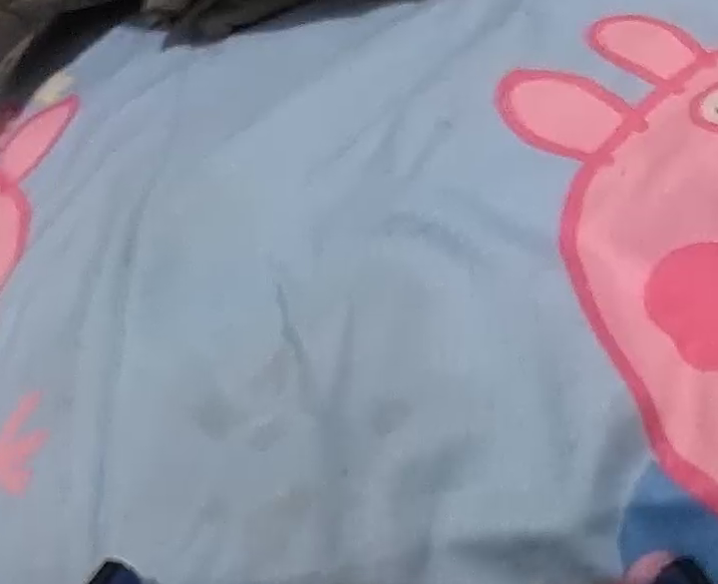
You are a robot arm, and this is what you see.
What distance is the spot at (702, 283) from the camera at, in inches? 4.5 inches.
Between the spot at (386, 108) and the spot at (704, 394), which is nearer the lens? The spot at (704, 394).
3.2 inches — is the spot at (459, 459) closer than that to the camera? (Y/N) N.
